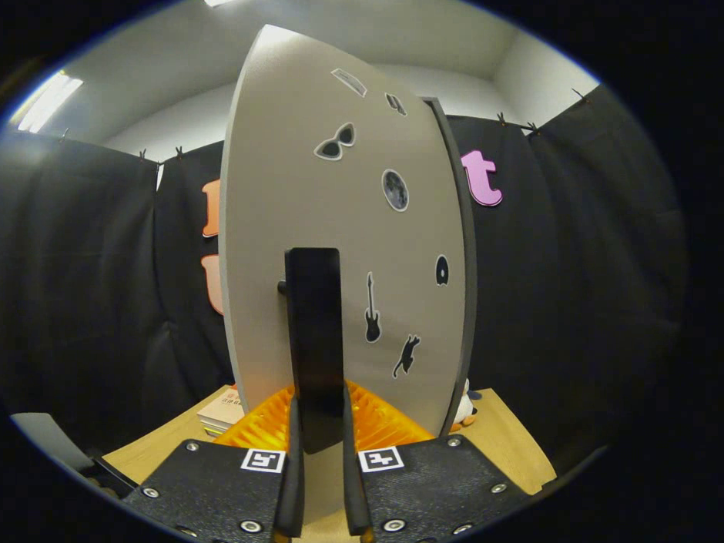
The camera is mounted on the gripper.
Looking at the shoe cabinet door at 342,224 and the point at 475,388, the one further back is the point at 475,388.
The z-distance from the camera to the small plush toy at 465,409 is 607 mm.
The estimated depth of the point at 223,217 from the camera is 130 mm.
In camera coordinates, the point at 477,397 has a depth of 749 mm.
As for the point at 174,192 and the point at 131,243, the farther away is the point at 174,192.
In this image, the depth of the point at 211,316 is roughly 923 mm.
